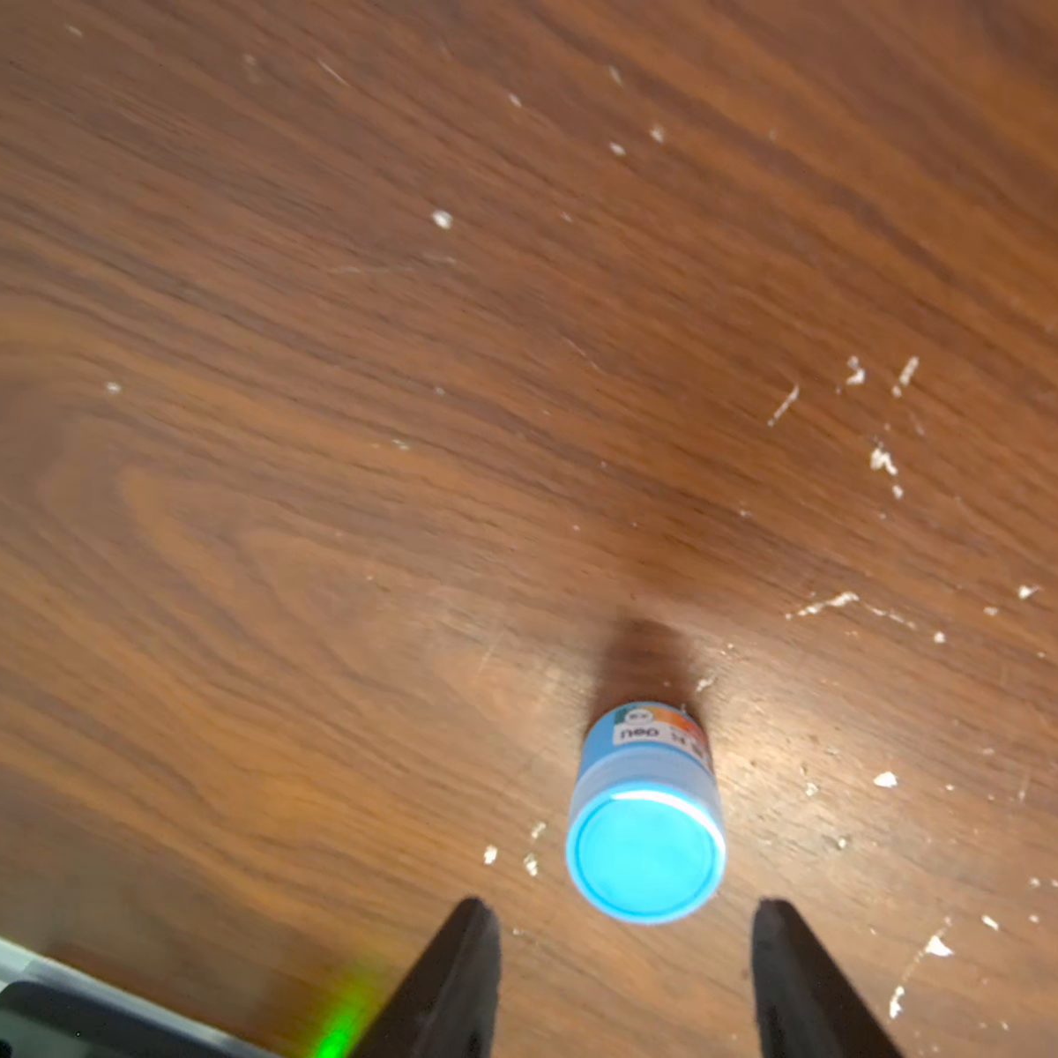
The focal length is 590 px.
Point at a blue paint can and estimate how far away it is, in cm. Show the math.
Position in the image: (648, 843)
Edge pixels: (570, 812), (720, 812)
Apparent size = 720 - 570 = 150 px
True size ≈ 3.0 cm
Depth = focal length × true size / apparent size = 590 × 3.0 / 150 = 11.8 cm
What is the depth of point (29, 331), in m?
0.13
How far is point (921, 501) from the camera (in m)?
0.13
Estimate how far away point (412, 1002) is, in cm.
7.1
